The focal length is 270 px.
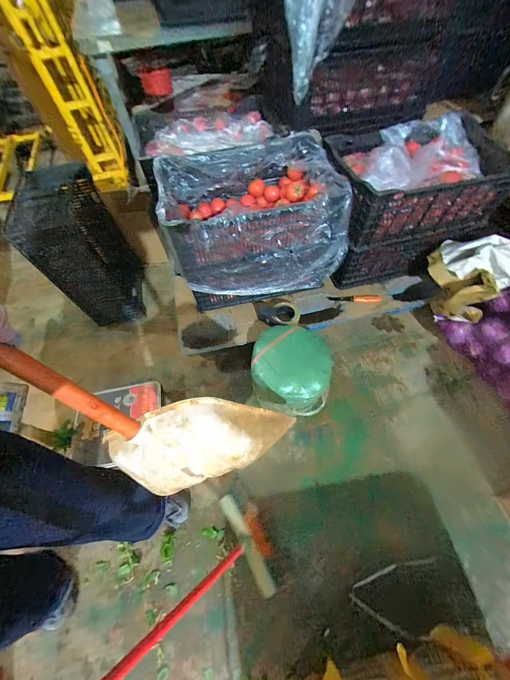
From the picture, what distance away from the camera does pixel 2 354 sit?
0.386 meters

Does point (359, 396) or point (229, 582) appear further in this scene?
point (359, 396)

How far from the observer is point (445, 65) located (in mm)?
972

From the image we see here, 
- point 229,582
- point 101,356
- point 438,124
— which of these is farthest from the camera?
point 101,356

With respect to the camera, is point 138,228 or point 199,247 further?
point 138,228

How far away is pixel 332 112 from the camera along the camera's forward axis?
3.334ft

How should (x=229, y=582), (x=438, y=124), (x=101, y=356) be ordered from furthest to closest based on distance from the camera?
(x=101, y=356) → (x=438, y=124) → (x=229, y=582)

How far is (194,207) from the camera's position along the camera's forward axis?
1144mm

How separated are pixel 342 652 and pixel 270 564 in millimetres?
282

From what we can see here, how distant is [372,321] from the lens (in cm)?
136.7

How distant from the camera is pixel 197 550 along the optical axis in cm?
91.5

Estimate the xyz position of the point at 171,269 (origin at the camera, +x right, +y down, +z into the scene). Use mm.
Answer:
(-482, -407, 1544)

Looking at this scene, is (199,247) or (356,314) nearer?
(199,247)

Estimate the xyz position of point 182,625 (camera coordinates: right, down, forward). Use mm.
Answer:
(-227, 893, 841)

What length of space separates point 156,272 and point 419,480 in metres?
1.597

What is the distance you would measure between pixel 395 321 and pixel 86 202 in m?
1.539

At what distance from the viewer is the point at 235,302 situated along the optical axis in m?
1.212

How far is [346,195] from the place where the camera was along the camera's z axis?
0.850 metres

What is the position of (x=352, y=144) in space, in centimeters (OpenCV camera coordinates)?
(40.6, -81.4, 112.0)

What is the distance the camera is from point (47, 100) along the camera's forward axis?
124.9 centimetres

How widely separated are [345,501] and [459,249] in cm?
105.8

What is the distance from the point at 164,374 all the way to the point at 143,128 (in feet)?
3.872

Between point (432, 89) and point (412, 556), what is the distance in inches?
66.51
